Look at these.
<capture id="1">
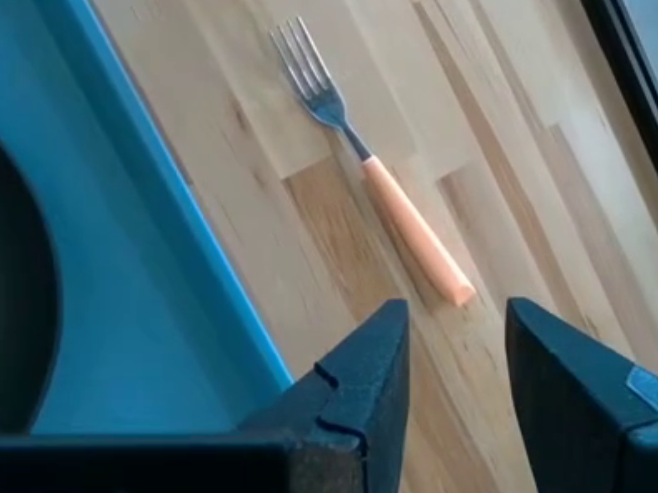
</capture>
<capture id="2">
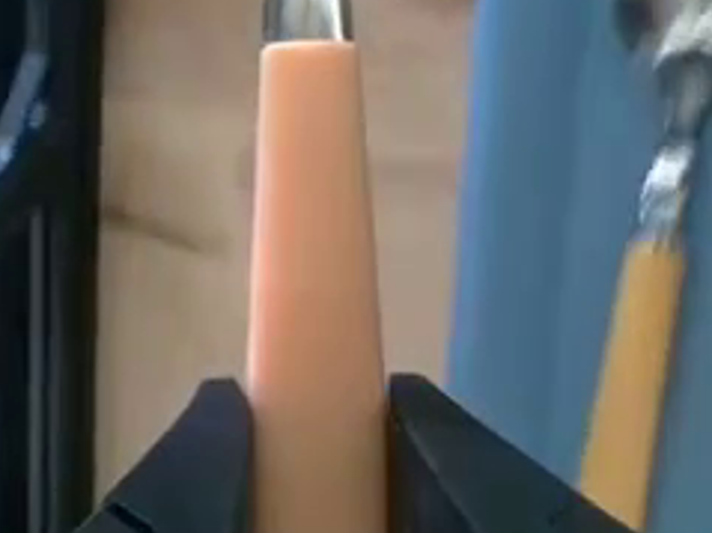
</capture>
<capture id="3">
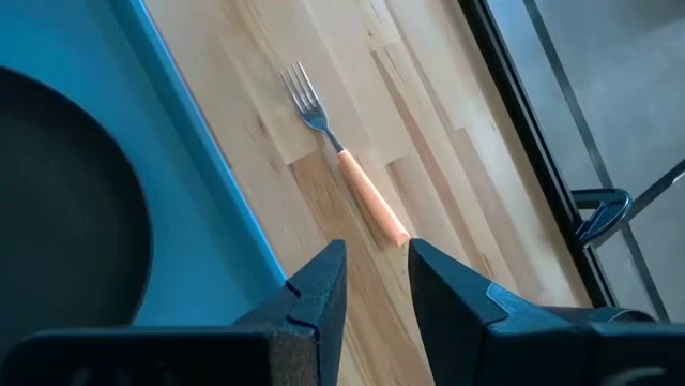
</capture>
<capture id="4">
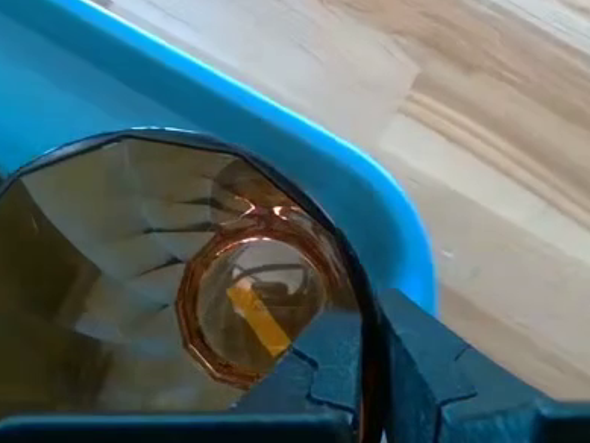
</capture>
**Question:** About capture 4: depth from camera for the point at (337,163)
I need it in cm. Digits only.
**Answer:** 19.5

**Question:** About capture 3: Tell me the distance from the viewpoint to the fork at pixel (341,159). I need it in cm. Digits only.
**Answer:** 34.6

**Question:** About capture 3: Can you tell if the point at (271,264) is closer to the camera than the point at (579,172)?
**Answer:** yes

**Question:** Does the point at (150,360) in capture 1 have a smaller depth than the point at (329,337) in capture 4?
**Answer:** no

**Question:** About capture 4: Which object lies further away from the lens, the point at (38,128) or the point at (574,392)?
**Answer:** point at (38,128)

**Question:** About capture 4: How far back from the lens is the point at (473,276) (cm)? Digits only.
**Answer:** 20.3

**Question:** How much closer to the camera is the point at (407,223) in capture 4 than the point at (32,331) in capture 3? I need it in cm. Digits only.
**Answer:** 6.4

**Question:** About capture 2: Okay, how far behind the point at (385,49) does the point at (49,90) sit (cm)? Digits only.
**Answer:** 8.2

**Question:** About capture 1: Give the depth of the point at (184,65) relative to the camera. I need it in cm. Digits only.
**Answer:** 31.9

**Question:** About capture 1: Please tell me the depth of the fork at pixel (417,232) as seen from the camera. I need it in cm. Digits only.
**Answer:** 34.2

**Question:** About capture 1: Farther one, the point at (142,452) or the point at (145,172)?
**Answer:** point at (145,172)

